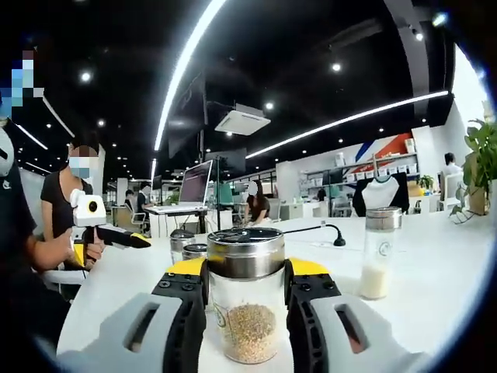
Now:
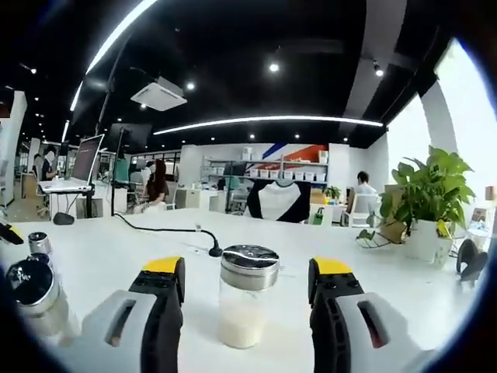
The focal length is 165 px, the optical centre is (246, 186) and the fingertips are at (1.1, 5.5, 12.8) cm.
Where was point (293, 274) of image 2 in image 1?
[404, 250]
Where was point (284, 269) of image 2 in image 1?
[394, 247]
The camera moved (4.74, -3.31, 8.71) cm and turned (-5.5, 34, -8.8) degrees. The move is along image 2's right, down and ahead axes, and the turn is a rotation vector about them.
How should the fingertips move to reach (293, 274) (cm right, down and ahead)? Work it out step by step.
Same point in image 1: (404, 250)
Lens distortion: too large to triangulate
Estimated depth ~ 31.1 cm
Right of the camera ~ 10.1 cm
Down from the camera ~ 19.3 cm
Offset = (right, down, depth) - fingertips = (10.1, 19.3, 31.1) - (1.1, 5.5, 12.8) = (9.0, 13.8, 18.3) cm
Between the fingers? no
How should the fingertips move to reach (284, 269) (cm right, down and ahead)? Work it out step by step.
Same point in image 1: (394, 247)
Lens distortion: too large to triangulate
Estimated depth ~ 33.7 cm
Right of the camera ~ 8.7 cm
Down from the camera ~ 19.1 cm
Offset = (right, down, depth) - fingertips = (8.7, 19.1, 33.7) - (1.1, 5.5, 12.8) = (7.6, 13.6, 20.9) cm
Between the fingers? no
